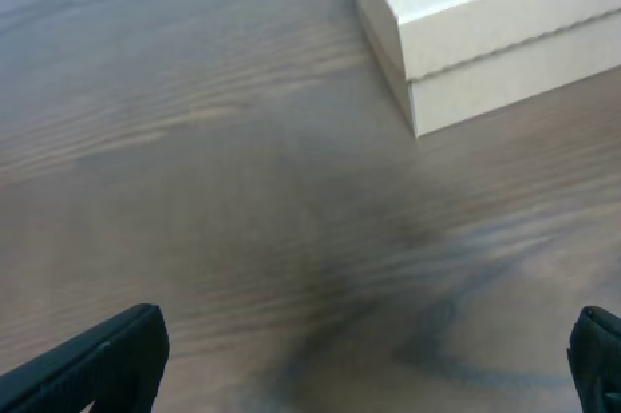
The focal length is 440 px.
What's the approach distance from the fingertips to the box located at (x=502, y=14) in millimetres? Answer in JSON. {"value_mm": 176}
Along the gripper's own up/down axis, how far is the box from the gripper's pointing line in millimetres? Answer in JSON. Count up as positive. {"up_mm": 48}
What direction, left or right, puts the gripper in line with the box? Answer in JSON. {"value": "right"}
